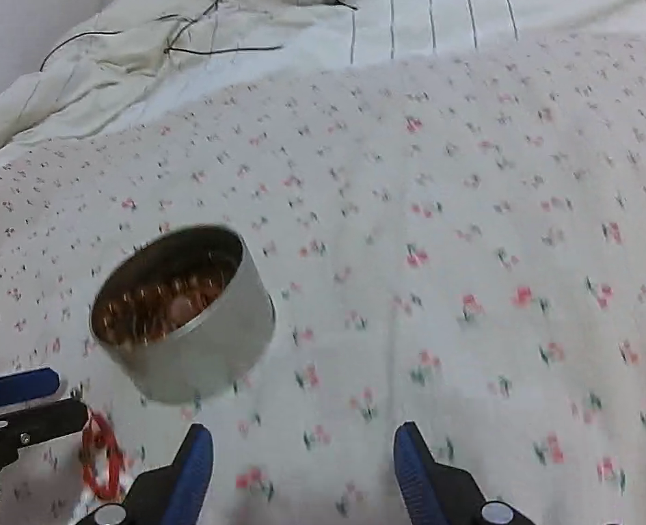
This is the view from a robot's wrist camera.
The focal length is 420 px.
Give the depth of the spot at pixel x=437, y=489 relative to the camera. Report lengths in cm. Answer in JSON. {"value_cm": 8.1}
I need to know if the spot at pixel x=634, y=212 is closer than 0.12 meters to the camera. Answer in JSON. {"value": false}
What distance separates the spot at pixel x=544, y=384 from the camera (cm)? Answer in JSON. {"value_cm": 15.2}
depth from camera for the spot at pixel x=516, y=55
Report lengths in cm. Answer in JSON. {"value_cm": 36.7}
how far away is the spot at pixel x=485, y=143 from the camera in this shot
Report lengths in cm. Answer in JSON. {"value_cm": 28.9}
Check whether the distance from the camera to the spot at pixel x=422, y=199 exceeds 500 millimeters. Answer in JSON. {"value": false}
